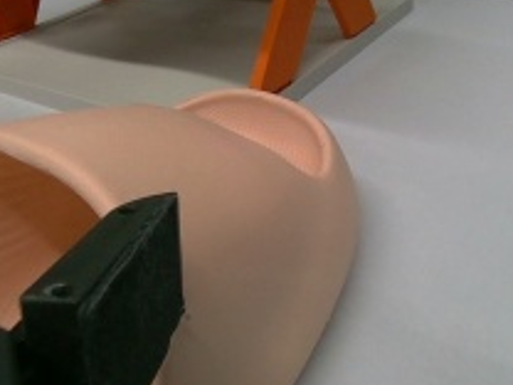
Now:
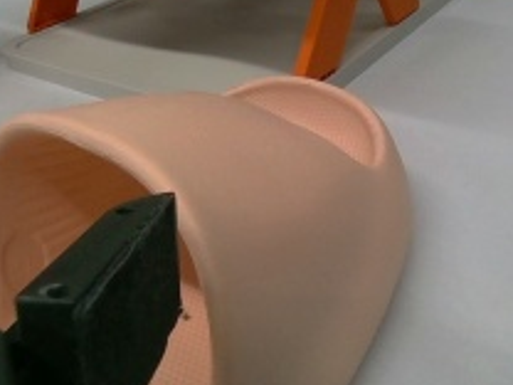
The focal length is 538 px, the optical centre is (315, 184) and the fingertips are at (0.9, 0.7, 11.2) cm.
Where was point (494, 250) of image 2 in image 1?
[443, 255]
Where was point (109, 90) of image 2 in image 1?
[68, 102]
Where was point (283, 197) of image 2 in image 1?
[224, 207]
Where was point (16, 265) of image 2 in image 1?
out of view
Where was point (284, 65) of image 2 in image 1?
[243, 77]
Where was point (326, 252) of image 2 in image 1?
[269, 260]
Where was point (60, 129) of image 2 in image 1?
[2, 144]
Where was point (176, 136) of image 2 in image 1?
[119, 150]
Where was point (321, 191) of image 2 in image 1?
[264, 201]
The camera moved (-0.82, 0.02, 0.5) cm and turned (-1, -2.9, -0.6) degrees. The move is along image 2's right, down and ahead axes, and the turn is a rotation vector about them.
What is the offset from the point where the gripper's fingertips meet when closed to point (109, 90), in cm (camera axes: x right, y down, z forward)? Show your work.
Match in image 1: (68, 102)
Lens distortion: small
Corrected for the turn = (68, 102) rotated by (1, 2.9, 0.6) degrees = (101, 92)
Parallax in x = 101 - 109 = -8 px, too small to triangulate
Estimated depth ~ 31.1 cm
Right of the camera = (x - centre x) * depth / focal length = (109 - 315) * 31.1 / 538 = -11.9 cm
Down from the camera = (y - centre y) * depth / focal length = (90 - 184) * 31.1 / 538 = -5.4 cm
From the fingertips = (right, down, depth) - fingertips = (-11.9, -5.4, 31.1) - (0.9, 0.7, 11.2) = (-12.8, -6.1, 19.9) cm
Would the fingertips close on that exact spot? no
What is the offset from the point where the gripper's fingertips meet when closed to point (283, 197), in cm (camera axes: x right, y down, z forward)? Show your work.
Match in image 1: (224, 207)
Lens distortion: small
Corrected for the turn = (224, 207) rotated by (1, 2.9, 0.6) degrees = (252, 197)
Parallax in x = 252 - 283 = -31 px
Pixels from centre = 252 - 315 = -63 px
Depth = (focal length * move right - pixels from centre * move ahead) / parallax = (538 * (-0.82) - (-63) * 0.5) / (-31) = (-441.16 - (-31.5)) / (-31) = -409.66 / (-31) = 13.2 cm
Right of the camera = (x - centre x) * depth / focal length = (283 - 315) * 13.2 / 538 = -0.8 cm
Down from the camera = (y - centre y) * depth / focal length = (197 - 184) * 13.2 / 538 = 0.3 cm
From the fingertips = (right, down, depth) - fingertips = (-0.8, 0.3, 13.2) - (0.9, 0.7, 11.2) = (-1.7, -0.4, 2.0) cm
Would the fingertips close on that exact spot? no
